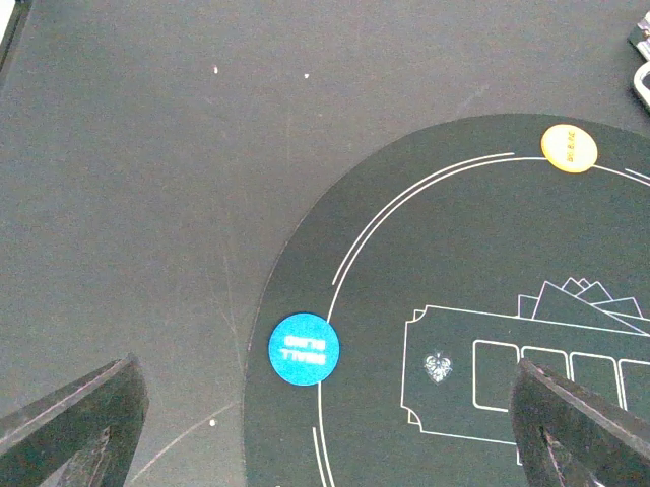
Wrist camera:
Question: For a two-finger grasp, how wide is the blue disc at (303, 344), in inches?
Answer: 1.9 inches

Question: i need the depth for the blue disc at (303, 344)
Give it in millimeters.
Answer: 276 millimeters

